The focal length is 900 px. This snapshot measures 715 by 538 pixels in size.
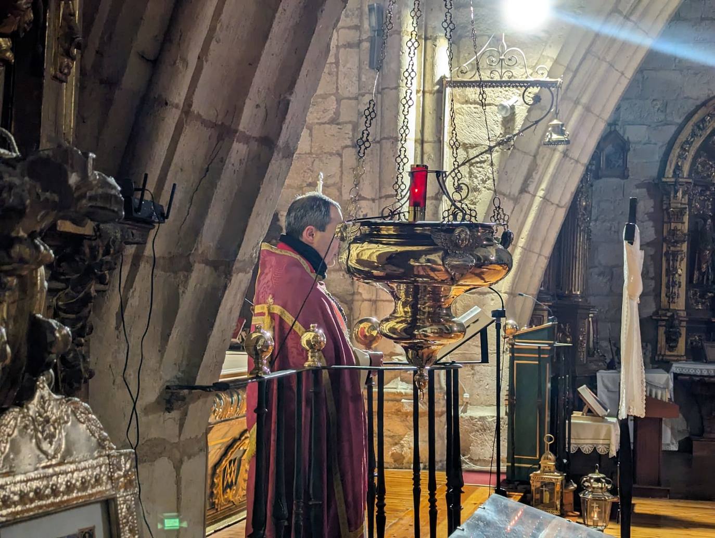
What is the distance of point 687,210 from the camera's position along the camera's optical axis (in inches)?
343

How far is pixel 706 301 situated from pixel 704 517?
327cm

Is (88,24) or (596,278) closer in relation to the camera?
(88,24)

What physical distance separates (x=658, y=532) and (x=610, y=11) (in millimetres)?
3409

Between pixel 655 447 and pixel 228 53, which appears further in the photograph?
pixel 655 447

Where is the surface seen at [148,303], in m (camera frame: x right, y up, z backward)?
(-0.55, -0.09, -2.37)

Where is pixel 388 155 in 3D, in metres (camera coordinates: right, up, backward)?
(0.20, 0.73, -5.77)

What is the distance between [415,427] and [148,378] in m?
1.08

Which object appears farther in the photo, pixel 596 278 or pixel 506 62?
pixel 596 278

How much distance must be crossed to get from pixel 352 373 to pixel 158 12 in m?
1.45

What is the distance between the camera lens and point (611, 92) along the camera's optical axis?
650 cm

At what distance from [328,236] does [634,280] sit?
2077 mm

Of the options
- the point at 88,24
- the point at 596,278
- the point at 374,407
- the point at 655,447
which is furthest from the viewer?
the point at 596,278

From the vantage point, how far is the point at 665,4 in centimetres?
636

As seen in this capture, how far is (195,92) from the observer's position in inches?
93.5

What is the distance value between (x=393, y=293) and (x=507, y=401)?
3.08m

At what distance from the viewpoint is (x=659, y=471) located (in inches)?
269

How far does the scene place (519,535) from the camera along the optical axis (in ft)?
7.61

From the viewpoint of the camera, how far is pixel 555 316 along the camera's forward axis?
8375 mm

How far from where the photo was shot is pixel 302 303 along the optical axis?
10.5ft

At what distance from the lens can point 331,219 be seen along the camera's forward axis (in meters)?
3.37

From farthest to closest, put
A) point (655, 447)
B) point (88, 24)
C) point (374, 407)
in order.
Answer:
1. point (655, 447)
2. point (374, 407)
3. point (88, 24)

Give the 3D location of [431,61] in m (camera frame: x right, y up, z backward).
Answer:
(0.50, 1.39, -6.02)
